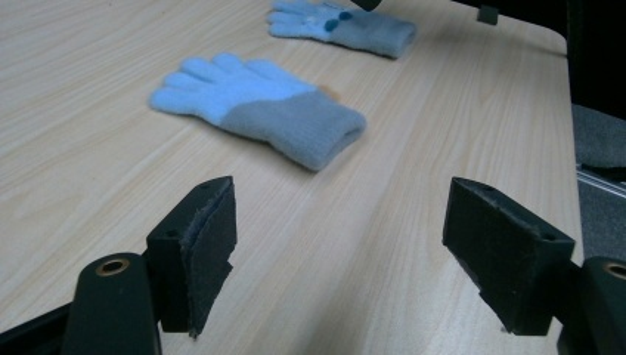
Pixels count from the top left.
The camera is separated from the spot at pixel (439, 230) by 0.165 meters.
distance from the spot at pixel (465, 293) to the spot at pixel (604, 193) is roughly 1.449 meters
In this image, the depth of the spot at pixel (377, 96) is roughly 0.236 meters.
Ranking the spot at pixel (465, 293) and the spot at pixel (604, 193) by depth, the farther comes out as the spot at pixel (604, 193).
